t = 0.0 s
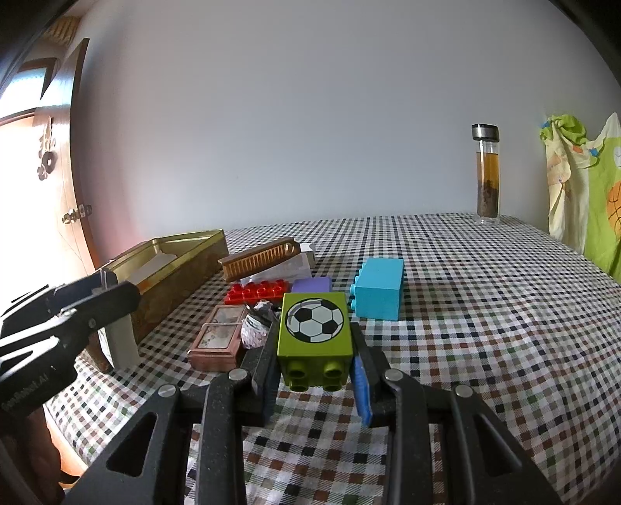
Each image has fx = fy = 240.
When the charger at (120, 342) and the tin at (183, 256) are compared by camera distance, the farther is the tin.
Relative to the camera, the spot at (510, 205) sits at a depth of 44 centimetres.
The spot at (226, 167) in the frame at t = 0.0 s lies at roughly 56 centimetres from the camera.
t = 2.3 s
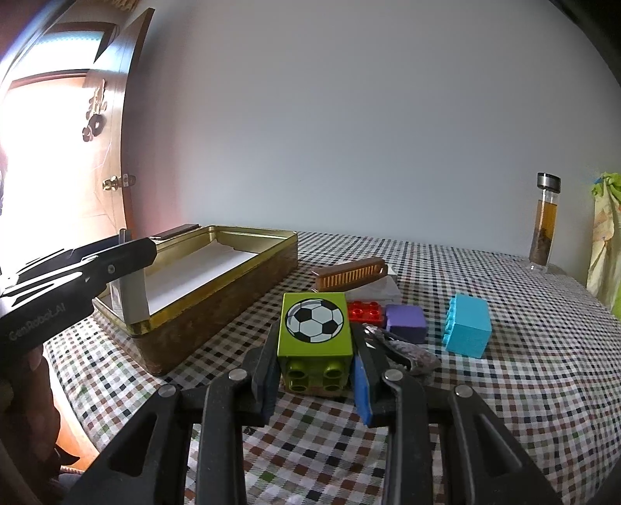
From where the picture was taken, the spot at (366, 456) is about 10 centimetres away.
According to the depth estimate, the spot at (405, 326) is 19 centimetres from the camera.
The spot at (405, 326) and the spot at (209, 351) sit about 17 centimetres from each other.
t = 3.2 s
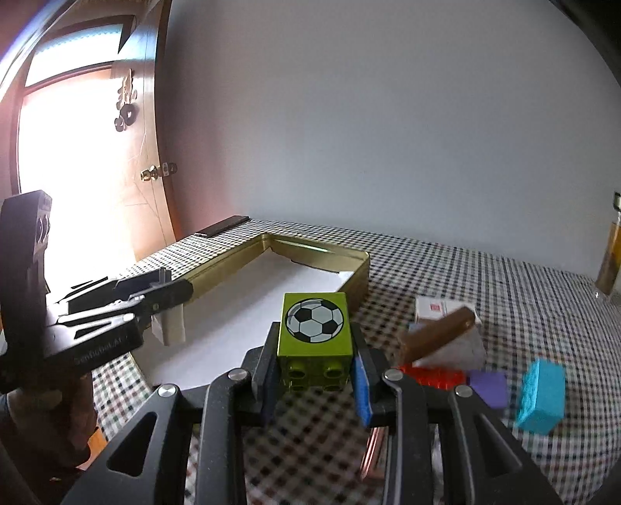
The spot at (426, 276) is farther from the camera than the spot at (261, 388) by 27 centimetres.
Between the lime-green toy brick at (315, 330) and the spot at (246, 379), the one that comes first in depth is the spot at (246, 379).
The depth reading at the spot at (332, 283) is 33 centimetres.
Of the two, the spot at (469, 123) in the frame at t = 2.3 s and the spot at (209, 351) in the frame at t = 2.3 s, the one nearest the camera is the spot at (209, 351) in the frame at t = 2.3 s.
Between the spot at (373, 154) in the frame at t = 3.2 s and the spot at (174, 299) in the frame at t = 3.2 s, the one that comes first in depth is the spot at (174, 299) in the frame at t = 3.2 s.
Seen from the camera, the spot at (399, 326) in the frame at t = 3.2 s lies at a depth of 25 centimetres.
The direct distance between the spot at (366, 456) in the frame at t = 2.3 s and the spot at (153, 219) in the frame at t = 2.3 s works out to 107 centimetres.
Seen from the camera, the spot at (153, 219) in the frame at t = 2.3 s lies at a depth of 83 centimetres.
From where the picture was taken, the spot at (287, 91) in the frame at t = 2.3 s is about 50 centimetres away.
